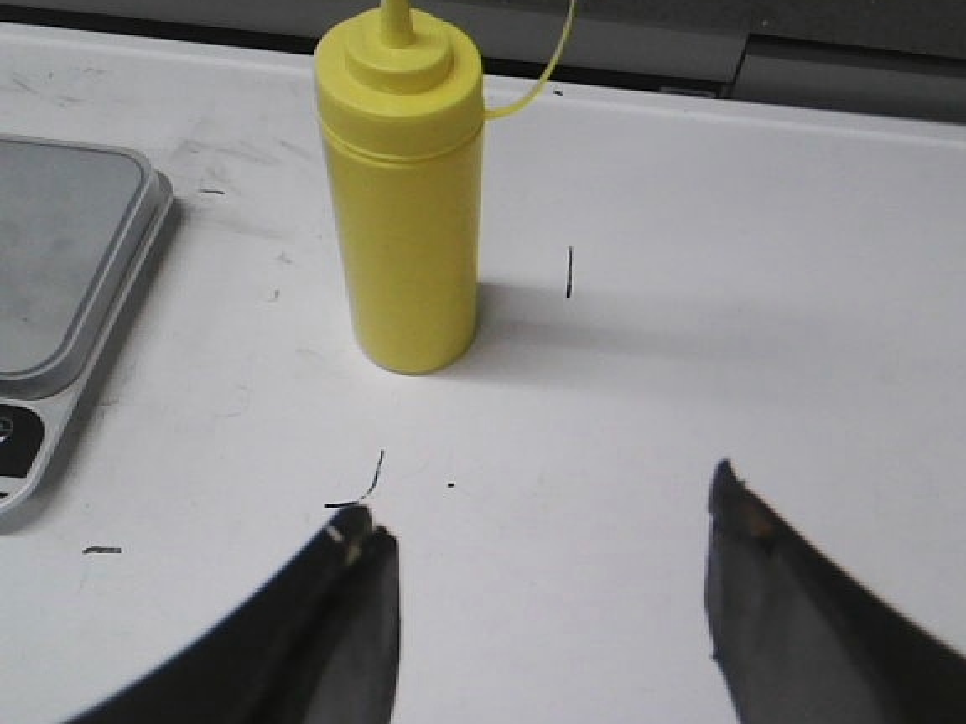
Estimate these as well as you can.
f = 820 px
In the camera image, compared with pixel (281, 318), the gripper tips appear lower.
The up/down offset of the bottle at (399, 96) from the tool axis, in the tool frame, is 4.7 cm up.
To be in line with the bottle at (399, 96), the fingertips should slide 5.0 cm to the left.
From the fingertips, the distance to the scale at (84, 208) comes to 38.0 cm.
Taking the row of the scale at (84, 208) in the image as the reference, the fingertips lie below it.
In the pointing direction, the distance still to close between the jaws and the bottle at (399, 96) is 20.0 cm.
